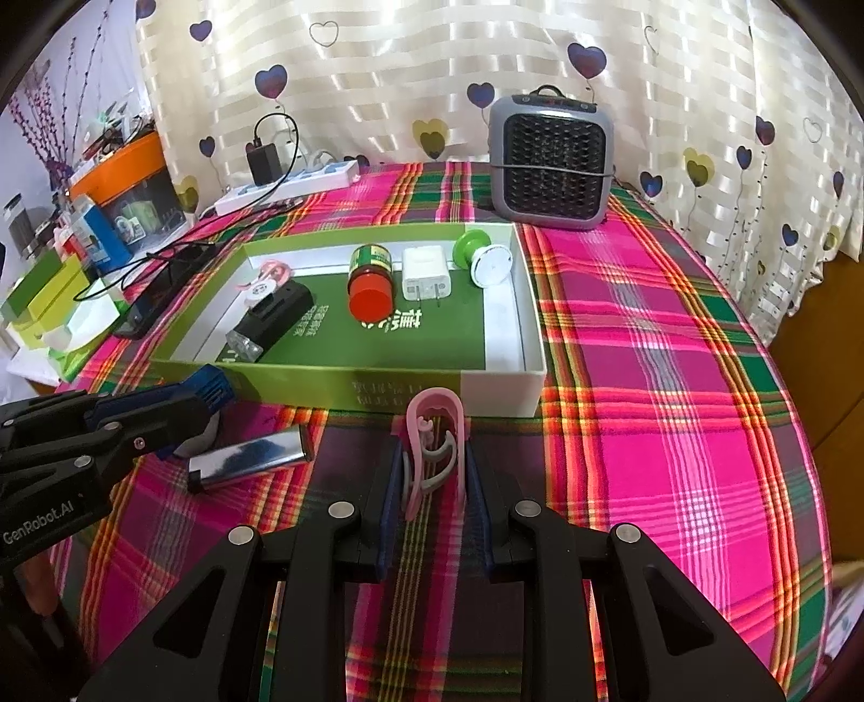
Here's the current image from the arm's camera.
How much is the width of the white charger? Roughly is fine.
Approx. 31 millimetres.
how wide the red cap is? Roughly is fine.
Approx. 27 millimetres.
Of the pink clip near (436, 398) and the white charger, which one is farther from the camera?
The white charger.
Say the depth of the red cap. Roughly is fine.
Approx. 195 millimetres.
